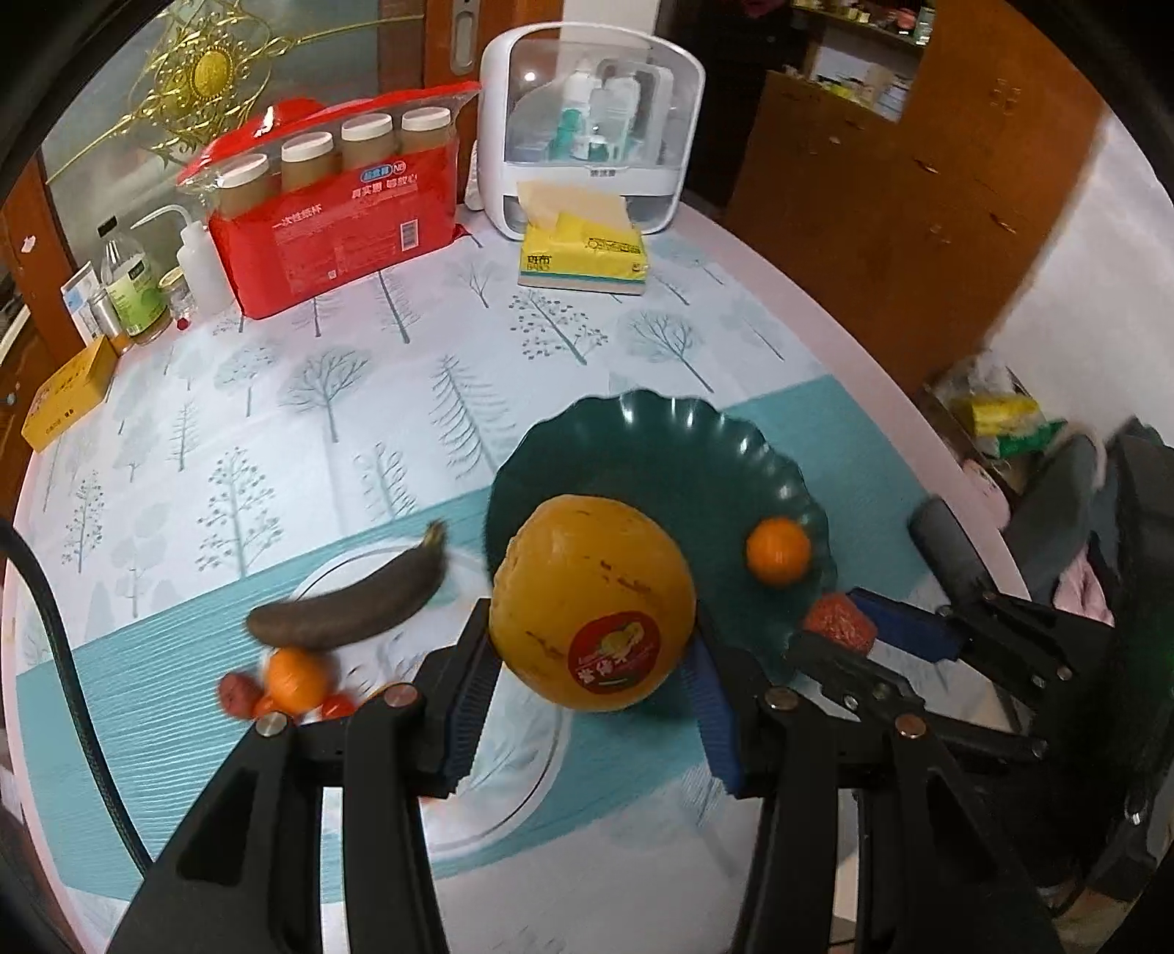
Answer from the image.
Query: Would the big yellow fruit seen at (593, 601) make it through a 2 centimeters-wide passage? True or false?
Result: false
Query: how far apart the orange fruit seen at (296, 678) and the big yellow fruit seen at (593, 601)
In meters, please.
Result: About 0.213 meters.
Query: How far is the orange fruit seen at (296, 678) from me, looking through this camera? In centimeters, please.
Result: 19.9 centimeters from the camera.
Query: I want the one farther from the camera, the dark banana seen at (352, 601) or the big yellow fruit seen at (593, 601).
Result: The dark banana, I'd say.
